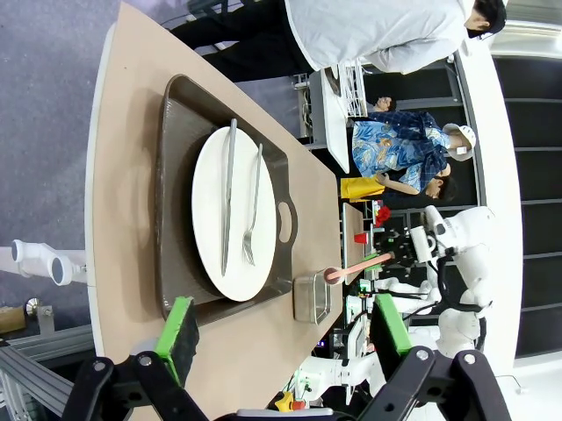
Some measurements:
Is the point at column 555, row 221 farther from the camera than the point at column 325, row 327, or is it the other way around? the point at column 555, row 221
How far off is the point at column 503, row 129 from whoever took this picture? Answer in centimeters. 375 cm
Distance of the point at column 464, row 82 from the lens? Answer in centimeters. 398 cm
